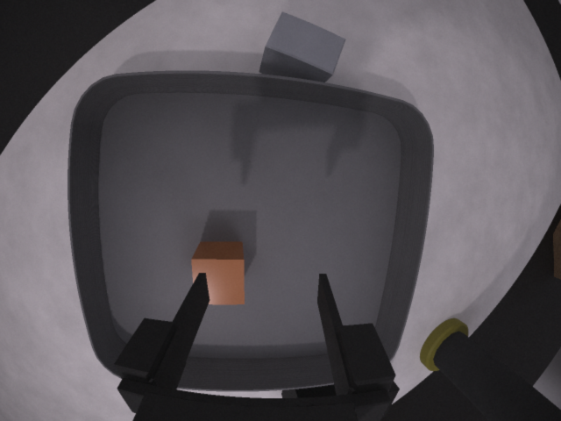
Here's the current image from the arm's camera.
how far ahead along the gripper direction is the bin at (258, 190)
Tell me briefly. 110 mm from the fingertips.
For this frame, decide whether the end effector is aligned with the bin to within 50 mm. yes
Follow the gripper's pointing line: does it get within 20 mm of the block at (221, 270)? no
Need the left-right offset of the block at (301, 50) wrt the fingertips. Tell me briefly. Approximately 26 mm right.
